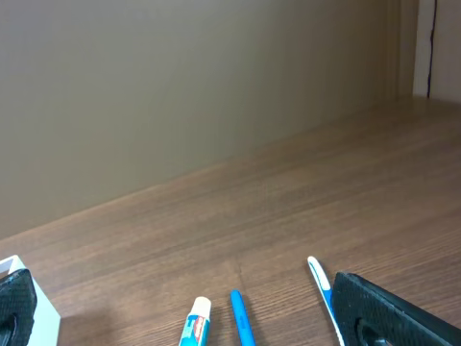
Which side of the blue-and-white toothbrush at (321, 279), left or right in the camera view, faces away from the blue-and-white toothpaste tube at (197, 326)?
right
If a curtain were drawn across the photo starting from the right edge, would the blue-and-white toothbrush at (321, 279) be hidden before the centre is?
yes
